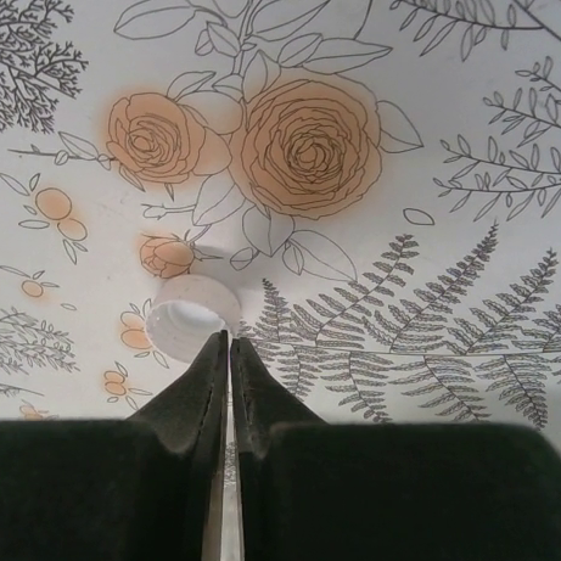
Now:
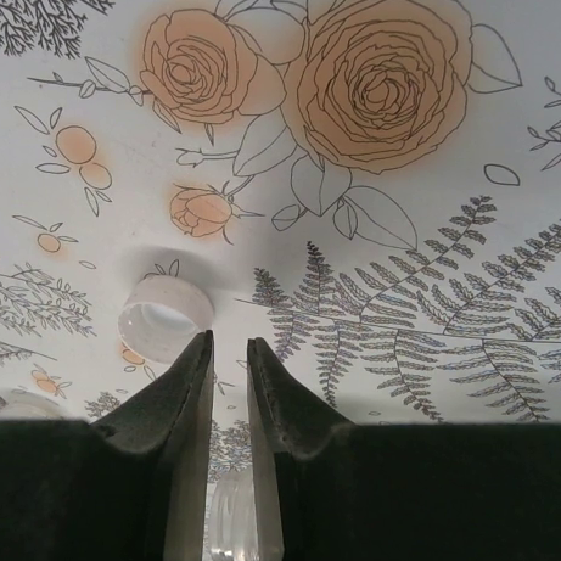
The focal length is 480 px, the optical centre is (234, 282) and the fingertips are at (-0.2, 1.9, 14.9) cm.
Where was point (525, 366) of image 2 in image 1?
[463, 378]
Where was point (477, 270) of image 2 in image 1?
[410, 296]
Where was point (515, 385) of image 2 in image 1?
[458, 394]
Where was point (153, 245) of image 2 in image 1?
[127, 287]
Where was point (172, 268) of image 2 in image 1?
[145, 306]
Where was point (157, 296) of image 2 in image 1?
[133, 332]
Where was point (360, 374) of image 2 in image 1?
[322, 392]
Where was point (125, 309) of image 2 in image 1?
[105, 345]
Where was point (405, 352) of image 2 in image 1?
[359, 371]
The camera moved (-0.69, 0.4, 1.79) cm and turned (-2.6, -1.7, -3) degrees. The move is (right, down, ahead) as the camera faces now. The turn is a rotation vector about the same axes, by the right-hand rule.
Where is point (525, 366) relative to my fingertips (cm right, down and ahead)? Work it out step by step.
In image 1: (463, 378)
Lens distortion: small
Corrected for the turn = (463, 378) rotated by (2.6, 1.7, 3) degrees = (474, 369)
Disparity in x = 474 - 525 = -51 px
Pixels from centre = 474 - 234 = 240 px
Depth = (focal length · move right - pixels from centre · move ahead) / disparity = (480 · (-0.69) - 240 · 1.79) / (-51) = (-331.2 - 429.6) / (-51) = -760.8 / (-51) = 14.9 cm
Right of the camera = (x - centre x) · depth / focal length = (525 - 234) · 14.9 / 480 = 9.0 cm
Down from the camera = (y - centre y) · depth / focal length = (366 - 282) · 14.9 / 480 = 2.6 cm
Offset = (right, down, depth) - fingertips = (9.0, 2.6, 14.9) - (-0.2, 1.9, 14.9) = (9.2, 0.7, 0.0) cm
Would closing now pinch that exact spot? no
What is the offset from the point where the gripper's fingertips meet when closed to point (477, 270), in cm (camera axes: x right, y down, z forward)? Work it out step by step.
In image 1: (410, 296)
Lens distortion: small
Corrected for the turn = (410, 296) rotated by (2.6, 1.7, 3) degrees = (426, 284)
Disparity in x = 426 - 477 = -51 px
Pixels from centre = 426 - 234 = 192 px
Depth = (focal length · move right - pixels from centre · move ahead) / disparity = (480 · (-0.69) - 192 · 1.79) / (-51) = (-331.2 - 343.68) / (-51) = -674.88 / (-51) = 13.2 cm
Right of the camera = (x - centre x) · depth / focal length = (477 - 234) · 13.2 / 480 = 6.7 cm
Down from the camera = (y - centre y) · depth / focal length = (270 - 282) · 13.2 / 480 = -0.3 cm
Offset = (right, down, depth) - fingertips = (6.7, -0.3, 13.2) - (-0.2, 1.9, 14.9) = (6.9, -2.2, -1.7) cm
Would closing now pinch that exact spot? no
